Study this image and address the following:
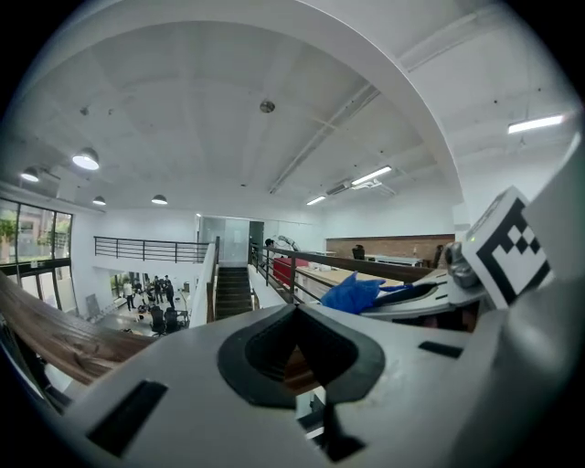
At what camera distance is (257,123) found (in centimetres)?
255.7

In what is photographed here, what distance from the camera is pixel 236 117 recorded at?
7.569 ft

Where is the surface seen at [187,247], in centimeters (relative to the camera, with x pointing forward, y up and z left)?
(513.3, -50.7, 470.3)

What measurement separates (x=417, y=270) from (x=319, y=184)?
5.220 metres

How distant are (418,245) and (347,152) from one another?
3.368m

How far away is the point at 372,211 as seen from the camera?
15.850 feet

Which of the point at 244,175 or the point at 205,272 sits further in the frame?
the point at 244,175

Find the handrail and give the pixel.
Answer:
(50, 332)

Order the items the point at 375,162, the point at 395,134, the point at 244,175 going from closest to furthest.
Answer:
1. the point at 395,134
2. the point at 375,162
3. the point at 244,175

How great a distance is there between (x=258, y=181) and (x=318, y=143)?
349.2 centimetres

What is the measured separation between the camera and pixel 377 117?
1942 millimetres

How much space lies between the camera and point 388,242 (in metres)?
4.238

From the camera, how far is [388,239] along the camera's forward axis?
4.270 metres

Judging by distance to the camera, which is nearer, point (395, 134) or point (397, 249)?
point (395, 134)

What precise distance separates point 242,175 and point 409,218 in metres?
6.084

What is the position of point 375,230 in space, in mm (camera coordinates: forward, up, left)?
(4722, 181, -2946)

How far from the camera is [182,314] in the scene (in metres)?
4.546

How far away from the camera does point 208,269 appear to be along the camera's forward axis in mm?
3903
